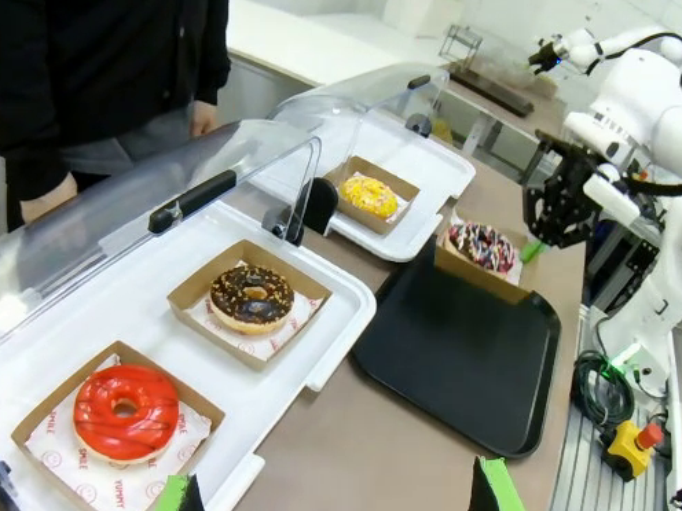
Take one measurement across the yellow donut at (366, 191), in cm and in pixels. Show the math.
True size: about 9.0 cm
Opposite edges: (344, 182), (396, 207)
Size in the image = sqrt((396 - 344)^2 + (207 - 182)^2) = 58 px
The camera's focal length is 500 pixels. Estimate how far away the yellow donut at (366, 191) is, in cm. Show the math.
Distance = focal length * true size / size in the image = 500 * 9.0 / 58 = 77.6 cm
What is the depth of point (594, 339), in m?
0.977
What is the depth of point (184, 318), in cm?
50.9
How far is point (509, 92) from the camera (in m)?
1.660
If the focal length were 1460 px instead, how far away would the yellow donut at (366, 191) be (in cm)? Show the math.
Distance = focal length * true size / size in the image = 1460 * 9.0 / 58 = 226.6 cm
